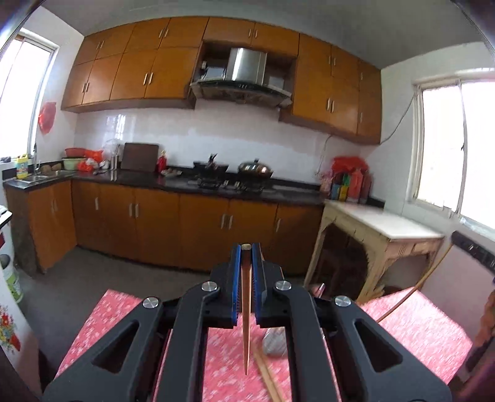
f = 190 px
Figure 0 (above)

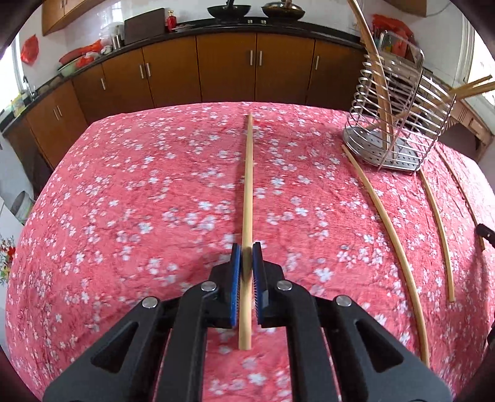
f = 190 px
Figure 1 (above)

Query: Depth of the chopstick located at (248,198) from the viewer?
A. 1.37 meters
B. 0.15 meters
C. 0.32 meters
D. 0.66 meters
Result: B
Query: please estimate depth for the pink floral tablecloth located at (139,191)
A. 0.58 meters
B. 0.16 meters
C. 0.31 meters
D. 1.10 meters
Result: B
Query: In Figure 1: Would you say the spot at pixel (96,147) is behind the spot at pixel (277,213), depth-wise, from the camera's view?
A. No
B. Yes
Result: B
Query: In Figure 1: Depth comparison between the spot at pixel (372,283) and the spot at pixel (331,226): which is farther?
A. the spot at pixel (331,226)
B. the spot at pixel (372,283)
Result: A
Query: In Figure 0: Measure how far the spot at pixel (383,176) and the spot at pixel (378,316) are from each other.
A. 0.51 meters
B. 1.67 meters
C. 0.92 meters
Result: B
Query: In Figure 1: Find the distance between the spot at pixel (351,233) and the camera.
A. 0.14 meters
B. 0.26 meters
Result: A
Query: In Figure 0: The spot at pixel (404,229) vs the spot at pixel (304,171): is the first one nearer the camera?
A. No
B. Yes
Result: B
